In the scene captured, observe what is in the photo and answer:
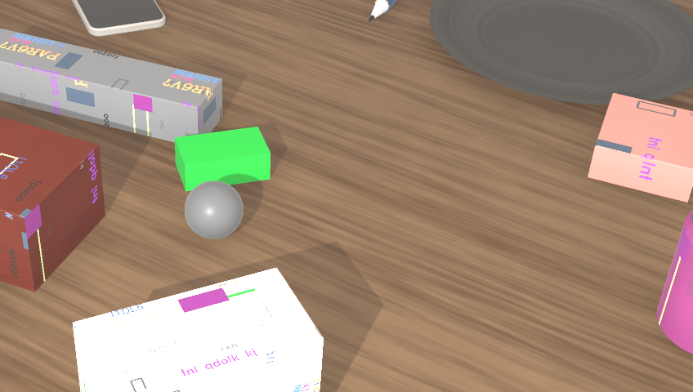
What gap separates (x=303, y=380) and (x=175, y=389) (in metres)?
0.076

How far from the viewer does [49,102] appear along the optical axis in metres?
0.867

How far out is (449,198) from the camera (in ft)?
2.680

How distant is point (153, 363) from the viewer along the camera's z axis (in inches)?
22.37

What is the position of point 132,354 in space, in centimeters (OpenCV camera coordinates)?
(-11.0, 8.2, 57.2)

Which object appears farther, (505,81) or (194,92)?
(505,81)

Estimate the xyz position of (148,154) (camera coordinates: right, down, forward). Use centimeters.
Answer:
(-14.9, -3.1, 83.6)

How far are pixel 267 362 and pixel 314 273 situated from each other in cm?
16.2

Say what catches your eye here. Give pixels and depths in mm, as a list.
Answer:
- plate (571, 46): 1006 mm
- ball (213, 210): 736 mm

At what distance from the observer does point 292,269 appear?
742 millimetres

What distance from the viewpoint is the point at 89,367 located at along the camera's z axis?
57.0 centimetres

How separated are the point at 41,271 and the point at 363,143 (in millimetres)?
276

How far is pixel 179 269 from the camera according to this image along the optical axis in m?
0.735

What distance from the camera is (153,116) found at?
2.763ft

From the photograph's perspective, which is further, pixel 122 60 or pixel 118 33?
pixel 118 33

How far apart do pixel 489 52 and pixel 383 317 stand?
0.354 metres

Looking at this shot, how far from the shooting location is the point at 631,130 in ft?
2.790

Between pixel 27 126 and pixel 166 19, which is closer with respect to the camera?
pixel 27 126
